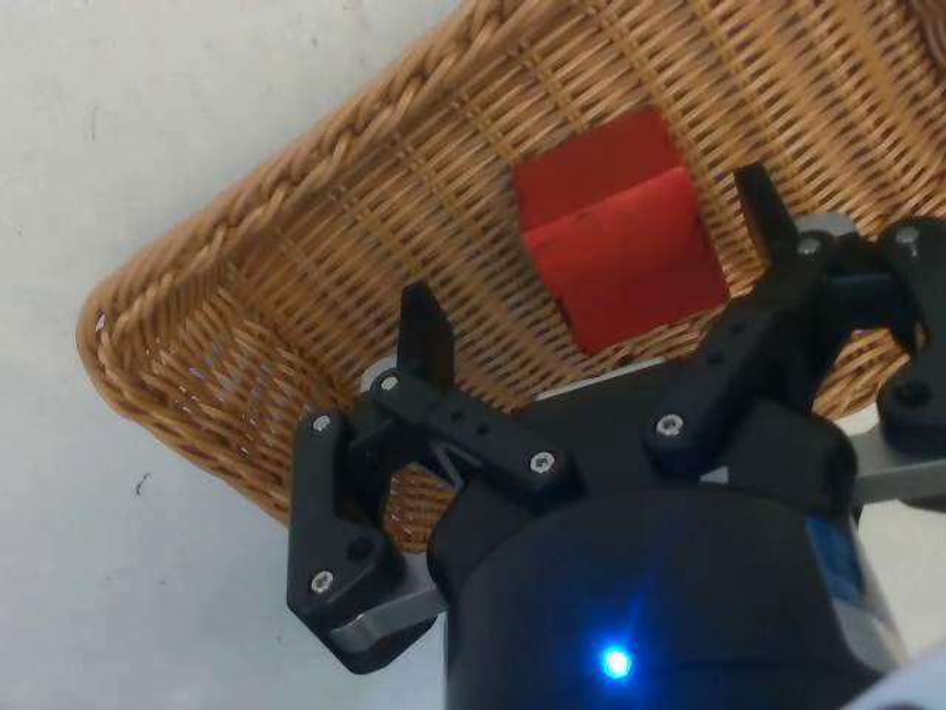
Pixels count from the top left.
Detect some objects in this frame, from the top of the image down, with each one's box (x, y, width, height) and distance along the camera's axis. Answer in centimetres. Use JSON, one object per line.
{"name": "brown wicker basket", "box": [78, 0, 868, 519], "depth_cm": 33.4}
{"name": "red cube", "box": [514, 108, 215, 246], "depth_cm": 25.3}

